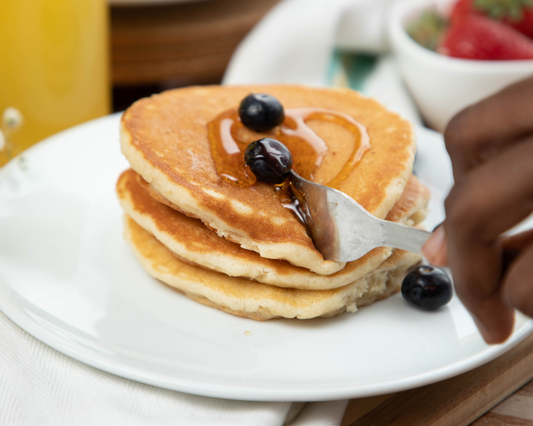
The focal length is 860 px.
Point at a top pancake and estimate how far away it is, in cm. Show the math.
Pixel: (256, 206)
Edge pixels: (122, 152), (408, 176)
Span in pixels = sqrt((408 - 122)**2 + (176 - 152)**2) = 287 px
Actual span ~ 9.8 cm
Depth = focal length * actual span / span in pixels = 860 * 9.8 / 287 = 29.4 cm
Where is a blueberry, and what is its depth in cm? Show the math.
Pixel: (427, 287)
Edge pixels: (402, 283), (452, 292)
Span in pixels = sqrt((452 - 402)**2 + (292 - 283)**2) = 51 px
Actual span ~ 1.7 cm
Depth = focal length * actual span / span in pixels = 860 * 1.7 / 51 = 28.7 cm
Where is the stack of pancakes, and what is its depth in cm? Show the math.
Pixel: (252, 219)
Edge pixels: (116, 187), (418, 224)
Span in pixels = sqrt((418 - 116)**2 + (224 - 187)**2) = 304 px
Actual span ~ 10.2 cm
Depth = focal length * actual span / span in pixels = 860 * 10.2 / 304 = 28.9 cm
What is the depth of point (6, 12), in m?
0.39
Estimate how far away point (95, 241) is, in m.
0.31
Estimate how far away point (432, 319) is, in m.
0.28
